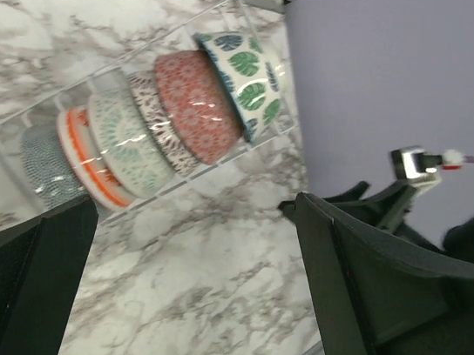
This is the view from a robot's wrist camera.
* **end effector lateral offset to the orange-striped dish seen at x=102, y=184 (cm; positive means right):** -8.7
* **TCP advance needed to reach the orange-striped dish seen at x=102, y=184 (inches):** 3.6
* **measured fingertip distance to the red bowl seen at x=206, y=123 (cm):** 14.8
